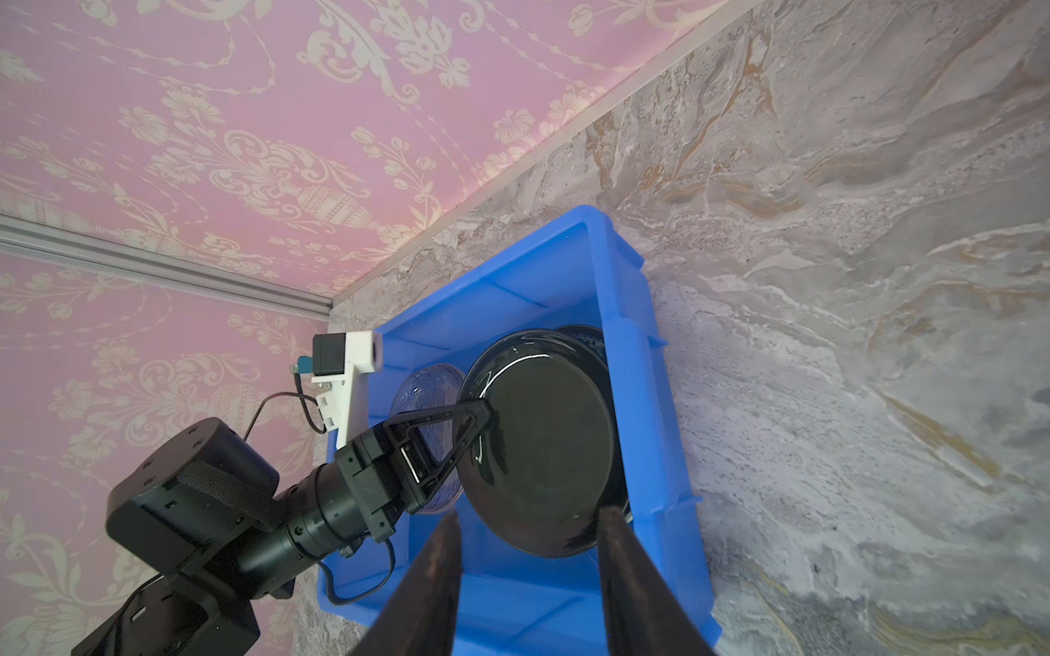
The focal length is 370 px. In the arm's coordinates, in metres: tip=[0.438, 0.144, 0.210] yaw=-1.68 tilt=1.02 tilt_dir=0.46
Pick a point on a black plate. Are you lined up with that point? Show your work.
Black plate: at (539, 443)
Going straight down, the gripper lands at: (678, 502)
Gap right in the picture ~ -0.123 m
Gap up in the picture ~ 0.028 m
Picture right, in the arm's axes = (cos(yaw), sin(yaw)) = (cos(-1.68), sin(-1.68)) = (-0.109, -0.994)
Picture up, in the arm's axes = (-sin(yaw), cos(yaw)) = (0.994, -0.109)
Move = gap right * picture right + gap up * picture up = -0.123 * (-0.109, -0.994) + 0.028 * (0.994, -0.109) = (0.041, 0.119) m
Target = tip + move = (0.438, 0.144) + (0.041, 0.119) = (0.479, 0.263) m
Length of the move = sqrt(0.041**2 + 0.119**2) = 0.126 m
Lined up (within 0.02 m)? 0.126 >= 0.02, so no
